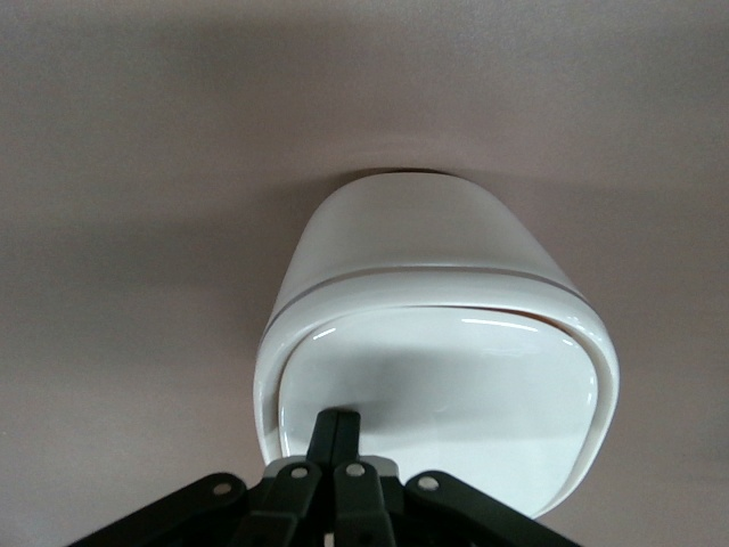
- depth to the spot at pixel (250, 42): 8.5 inches.
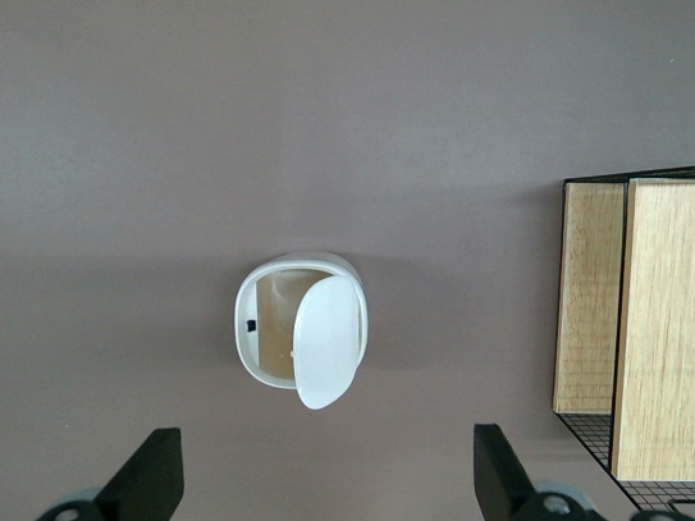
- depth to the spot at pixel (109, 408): 26.0 inches.
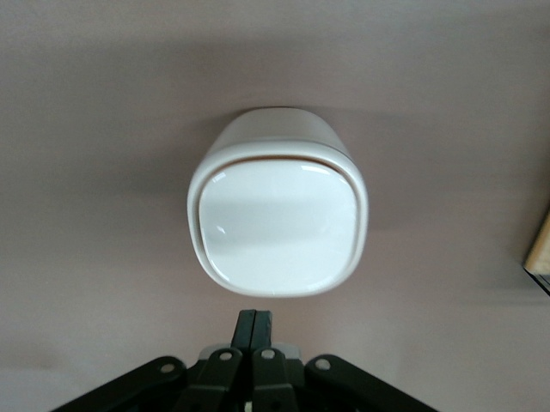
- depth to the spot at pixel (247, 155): 8.6 inches.
